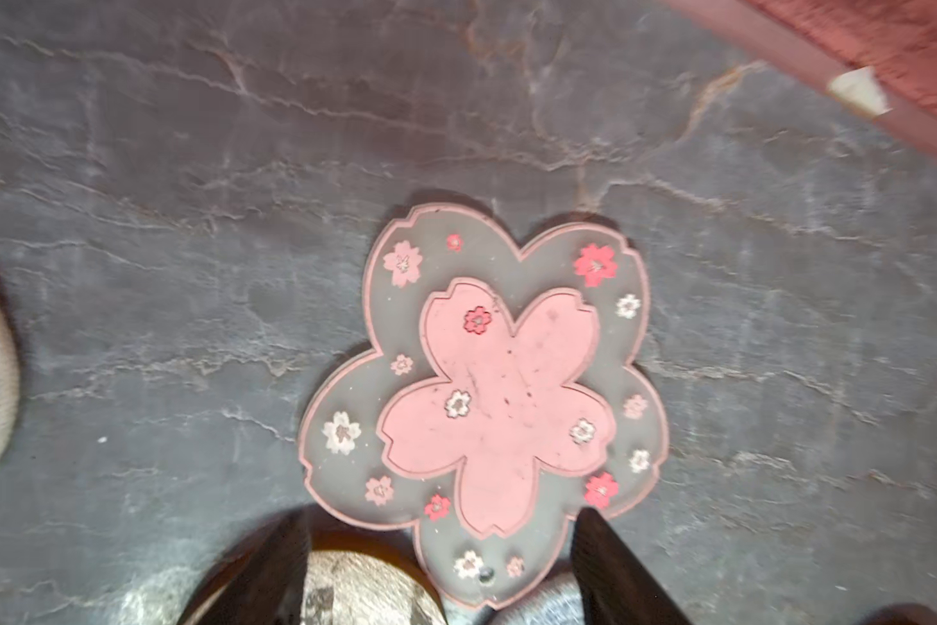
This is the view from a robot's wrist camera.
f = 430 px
> lateral offset of the pink flower coaster at pixel (485, 385) from the gripper fingers in millimetres? Number only. Use signs: + is right.
18
> Report the distance the pink flower coaster at pixel (485, 385) lies ahead of the fingertips along the gripper's heading. Answer in millimetres. Number only.
76
